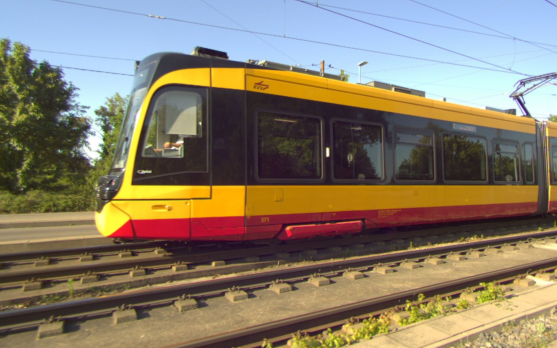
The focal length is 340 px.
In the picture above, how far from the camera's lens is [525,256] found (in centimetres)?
667

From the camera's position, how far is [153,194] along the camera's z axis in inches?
214

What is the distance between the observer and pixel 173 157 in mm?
5659

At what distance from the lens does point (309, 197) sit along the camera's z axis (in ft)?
21.7

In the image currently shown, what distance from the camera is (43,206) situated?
13.0 meters

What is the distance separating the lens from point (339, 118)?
708cm

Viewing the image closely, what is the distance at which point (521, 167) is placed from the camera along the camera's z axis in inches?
432

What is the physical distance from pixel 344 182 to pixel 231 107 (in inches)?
112

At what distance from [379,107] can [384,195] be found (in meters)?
1.90

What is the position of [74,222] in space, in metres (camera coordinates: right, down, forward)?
(-6.82, 1.57, 11.37)

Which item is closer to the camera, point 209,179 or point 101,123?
point 209,179

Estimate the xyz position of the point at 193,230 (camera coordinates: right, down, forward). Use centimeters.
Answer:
(-141, 90, 565)

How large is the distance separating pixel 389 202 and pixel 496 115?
5190 millimetres

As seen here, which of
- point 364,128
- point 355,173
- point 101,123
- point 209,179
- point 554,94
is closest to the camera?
point 209,179

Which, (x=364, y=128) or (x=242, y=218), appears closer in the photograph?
(x=242, y=218)

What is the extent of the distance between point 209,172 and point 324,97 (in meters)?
2.75

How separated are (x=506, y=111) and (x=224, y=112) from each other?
9.12 m

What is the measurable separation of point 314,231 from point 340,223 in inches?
25.0

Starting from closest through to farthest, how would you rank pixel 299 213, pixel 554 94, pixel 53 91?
pixel 299 213, pixel 53 91, pixel 554 94

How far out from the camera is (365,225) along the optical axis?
736 cm

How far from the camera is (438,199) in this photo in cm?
871

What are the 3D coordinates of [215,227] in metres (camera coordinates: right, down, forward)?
(-1.07, 0.88, 5.79)
